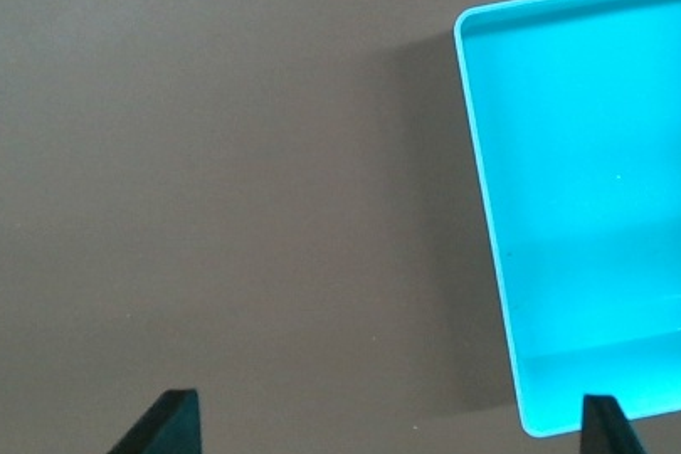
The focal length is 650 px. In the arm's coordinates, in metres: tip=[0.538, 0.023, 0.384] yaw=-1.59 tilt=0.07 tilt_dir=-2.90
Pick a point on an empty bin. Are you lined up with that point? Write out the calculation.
Empty bin: pixel (638, 187)
Spot straight below the gripper: (413, 160)
Gap right in the image ≈ 0.190 m
Gap up in the image ≈ -0.025 m
Image right, in the arm's axes = (cos(yaw), sin(yaw)) = (cos(-1.59), sin(-1.59)) = (-0.019, -1.000)
Image up, in the arm's axes = (-sin(yaw), cos(yaw)) = (1.000, -0.019)
Move = gap right × image right + gap up × image up = 0.190 × (-0.019, -1.000) + (-0.025) × (1.000, -0.019) = (-0.029, -0.190) m
New position = tip + move = (0.538, 0.023) + (-0.029, -0.190) = (0.509, -0.167) m
Length of the move = √((-0.029)² + (-0.190)²) = 0.192 m
Lined up (within 0.02 m)? 0.192 ≥ 0.02, so no
